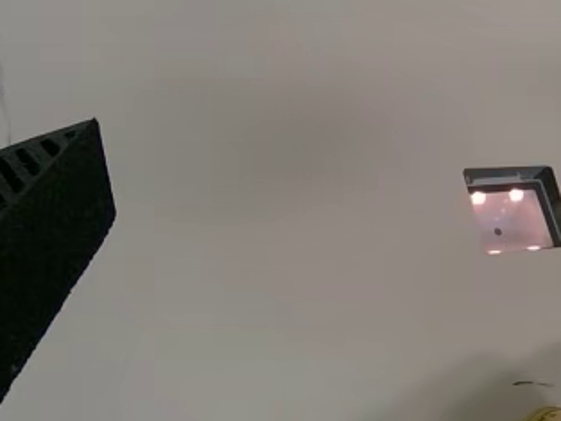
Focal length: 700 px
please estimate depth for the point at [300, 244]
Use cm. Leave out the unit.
35.3

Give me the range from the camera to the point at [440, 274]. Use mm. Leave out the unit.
364

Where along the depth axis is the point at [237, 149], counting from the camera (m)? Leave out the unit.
0.366

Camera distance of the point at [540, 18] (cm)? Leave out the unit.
45.8

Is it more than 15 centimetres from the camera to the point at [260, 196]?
Yes.

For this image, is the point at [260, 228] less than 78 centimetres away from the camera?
Yes.

